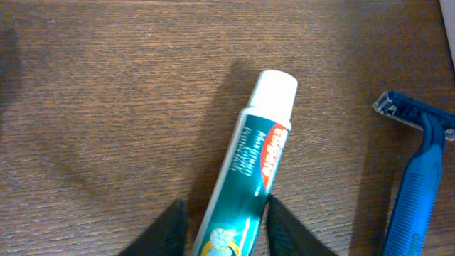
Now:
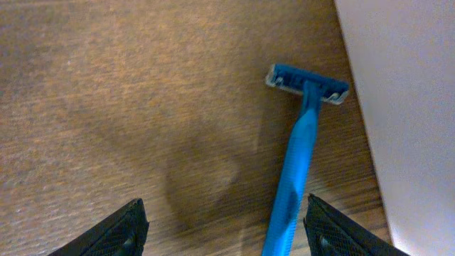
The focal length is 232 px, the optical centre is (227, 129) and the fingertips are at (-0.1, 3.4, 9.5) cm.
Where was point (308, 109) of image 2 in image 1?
[433, 146]
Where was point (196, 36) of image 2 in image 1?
[303, 52]
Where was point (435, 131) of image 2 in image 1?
out of view
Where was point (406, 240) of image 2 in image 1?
out of view
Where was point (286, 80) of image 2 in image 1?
[400, 109]
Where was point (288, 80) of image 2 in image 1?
[403, 109]
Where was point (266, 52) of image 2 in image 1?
[373, 76]
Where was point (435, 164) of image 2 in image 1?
out of view
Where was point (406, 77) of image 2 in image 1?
out of view
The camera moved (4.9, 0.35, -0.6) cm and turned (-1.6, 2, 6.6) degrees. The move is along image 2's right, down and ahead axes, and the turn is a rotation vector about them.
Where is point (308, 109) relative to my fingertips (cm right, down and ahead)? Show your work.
Match in image 1: (433, 146)
Lens distortion: small
Corrected for the turn = (433, 146) rotated by (1.6, -2, -6.6) degrees = (419, 116)
Shift in x = 419 - 308 = 111 px
Pixels from centre = 419 - 227 = 192 px
Depth = (focal length * move right - pixels from centre * move ahead) / shift = (232 * 4.9 - 192 * (-0.6)) / 111 = (1136.8 - (-115.2)) / 111 = 1252 / 111 = 11.3 cm
Right of the camera = (x - centre x) * depth / focal length = (308 - 227) * 11.3 / 232 = 3.9 cm
Down from the camera = (y - centre y) * depth / focal length = (109 - 129) * 11.3 / 232 = -1.0 cm
From the fingertips = (right, down, depth) - fingertips = (3.9, -1.0, 11.3) - (-0.1, 3.4, 9.5) = (4.0, -4.4, 1.8) cm
Between the fingers? no
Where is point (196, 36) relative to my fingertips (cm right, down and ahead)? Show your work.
Match in image 1: (303, 52)
Lens distortion: small
Corrected for the turn = (303, 52) rotated by (1.6, -2, -6.6) degrees = (285, 38)
Shift in x = 285 - 196 = 89 px
Pixels from centre = 285 - 227 = 58 px
Depth = (focal length * move right - pixels from centre * move ahead) / shift = (232 * 4.9 - 58 * (-0.6)) / 89 = (1136.8 - (-34.8)) / 89 = 1171.6 / 89 = 13.2 cm
Right of the camera = (x - centre x) * depth / focal length = (196 - 227) * 13.2 / 232 = -1.8 cm
Down from the camera = (y - centre y) * depth / focal length = (36 - 129) * 13.2 / 232 = -5.3 cm
From the fingertips = (right, down, depth) - fingertips = (-1.8, -5.3, 13.2) - (-0.1, 3.4, 9.5) = (-1.7, -8.7, 3.7) cm
Between the fingers? no
